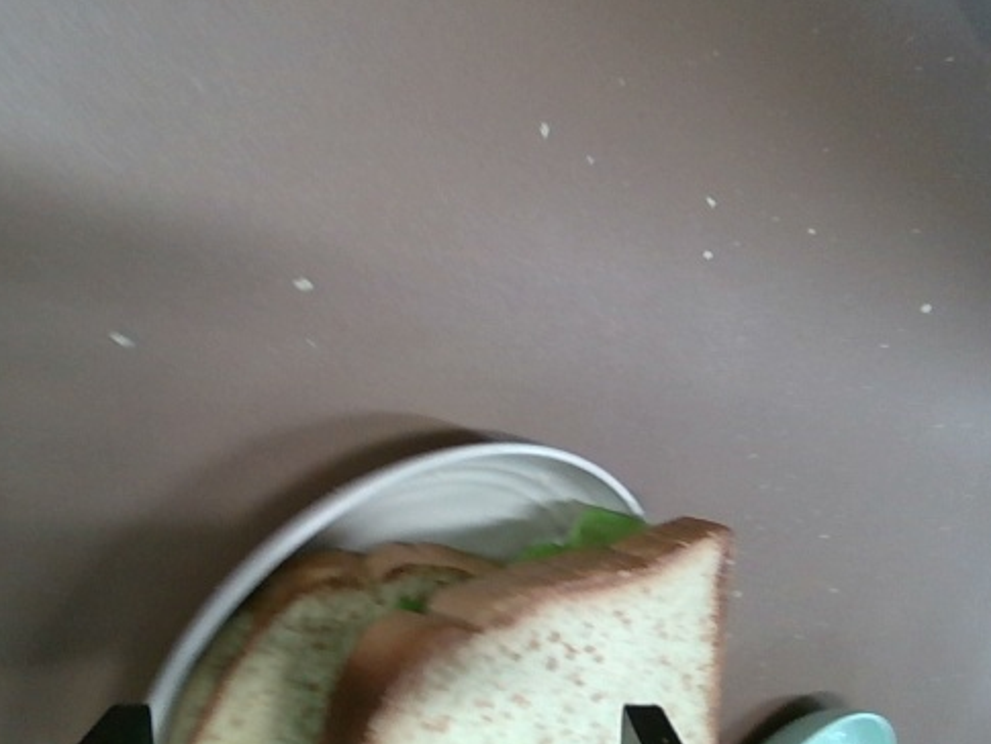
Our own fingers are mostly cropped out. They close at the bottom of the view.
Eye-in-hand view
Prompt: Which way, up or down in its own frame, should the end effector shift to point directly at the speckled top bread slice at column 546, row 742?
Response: down

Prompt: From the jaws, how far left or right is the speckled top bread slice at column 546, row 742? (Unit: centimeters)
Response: right: 4cm

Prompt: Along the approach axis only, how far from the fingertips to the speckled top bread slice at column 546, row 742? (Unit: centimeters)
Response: 4cm

